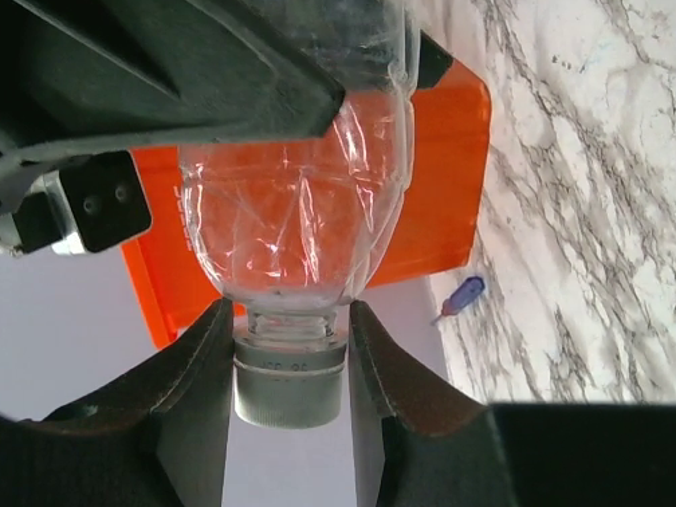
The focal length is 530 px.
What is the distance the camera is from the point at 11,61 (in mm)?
120

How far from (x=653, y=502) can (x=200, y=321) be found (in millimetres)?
107

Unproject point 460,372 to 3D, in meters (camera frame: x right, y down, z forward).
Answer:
(0.169, 0.164, 0.737)

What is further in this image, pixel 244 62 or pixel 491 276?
pixel 491 276

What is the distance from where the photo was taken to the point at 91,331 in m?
0.76

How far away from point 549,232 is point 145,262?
378mm

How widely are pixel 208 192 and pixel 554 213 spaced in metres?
0.39

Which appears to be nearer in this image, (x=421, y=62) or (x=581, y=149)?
(x=421, y=62)

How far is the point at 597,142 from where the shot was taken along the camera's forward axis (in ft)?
1.27

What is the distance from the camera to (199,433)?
9.6 cm

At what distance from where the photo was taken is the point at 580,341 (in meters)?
0.45

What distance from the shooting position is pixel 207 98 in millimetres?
106

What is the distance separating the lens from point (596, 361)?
1.407 ft

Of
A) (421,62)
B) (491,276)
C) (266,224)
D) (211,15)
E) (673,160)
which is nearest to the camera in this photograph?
(211,15)

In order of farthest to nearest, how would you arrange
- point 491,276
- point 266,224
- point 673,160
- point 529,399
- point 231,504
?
point 231,504, point 491,276, point 529,399, point 673,160, point 266,224

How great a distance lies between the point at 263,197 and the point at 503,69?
17.29 inches

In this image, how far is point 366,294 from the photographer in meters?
0.82

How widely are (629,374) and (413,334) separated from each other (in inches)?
16.97

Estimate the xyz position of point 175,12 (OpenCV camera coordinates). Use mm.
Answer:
(-32, -47, 101)

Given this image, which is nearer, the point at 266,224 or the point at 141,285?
the point at 266,224

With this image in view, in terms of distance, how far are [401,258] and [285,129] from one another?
0.52m

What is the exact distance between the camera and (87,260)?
78.0 centimetres

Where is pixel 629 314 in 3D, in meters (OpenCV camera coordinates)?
(0.208, 0.044, 0.382)
